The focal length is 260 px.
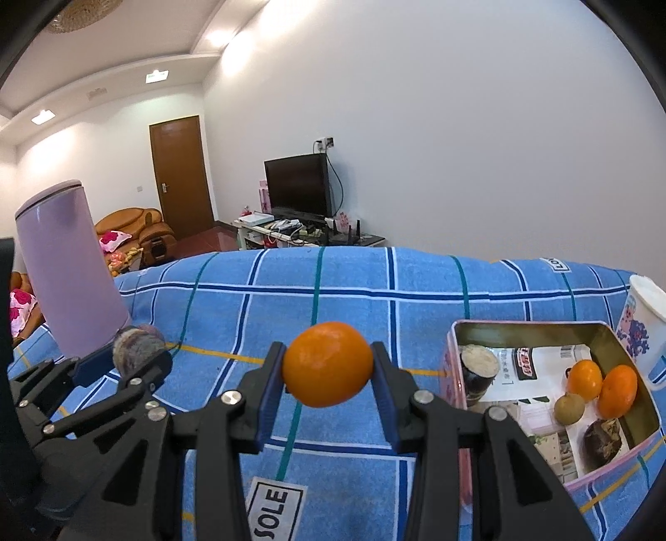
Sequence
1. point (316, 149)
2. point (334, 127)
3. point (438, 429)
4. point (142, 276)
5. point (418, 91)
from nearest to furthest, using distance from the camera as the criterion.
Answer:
1. point (438, 429)
2. point (142, 276)
3. point (418, 91)
4. point (334, 127)
5. point (316, 149)

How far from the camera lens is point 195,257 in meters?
0.333

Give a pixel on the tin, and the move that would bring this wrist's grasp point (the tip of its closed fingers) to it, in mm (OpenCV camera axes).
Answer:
(537, 329), offset (191, 4, 40)

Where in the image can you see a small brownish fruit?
[569, 409]

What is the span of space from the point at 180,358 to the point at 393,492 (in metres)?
0.238

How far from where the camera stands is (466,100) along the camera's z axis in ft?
2.675

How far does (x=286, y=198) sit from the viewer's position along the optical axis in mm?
1961

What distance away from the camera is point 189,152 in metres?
3.443

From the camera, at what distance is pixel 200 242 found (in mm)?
3545

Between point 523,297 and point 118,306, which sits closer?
point 523,297

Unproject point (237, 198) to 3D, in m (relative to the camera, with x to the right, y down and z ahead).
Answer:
(-1.164, -1.155, 3.123)

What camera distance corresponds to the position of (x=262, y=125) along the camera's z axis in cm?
212.2

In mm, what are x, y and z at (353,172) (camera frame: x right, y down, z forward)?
(182, -732, 1536)

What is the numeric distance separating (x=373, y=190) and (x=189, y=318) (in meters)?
1.430

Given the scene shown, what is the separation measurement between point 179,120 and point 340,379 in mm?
4759

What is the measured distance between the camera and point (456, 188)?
42.26 inches

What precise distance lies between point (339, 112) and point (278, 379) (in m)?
1.768

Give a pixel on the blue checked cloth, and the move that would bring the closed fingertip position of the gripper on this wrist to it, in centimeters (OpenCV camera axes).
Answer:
(354, 316), offset (2.7, -0.5, 11.8)

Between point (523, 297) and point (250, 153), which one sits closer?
point (523, 297)

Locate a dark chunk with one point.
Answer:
(602, 437)

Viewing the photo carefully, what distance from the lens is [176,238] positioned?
3.787 metres
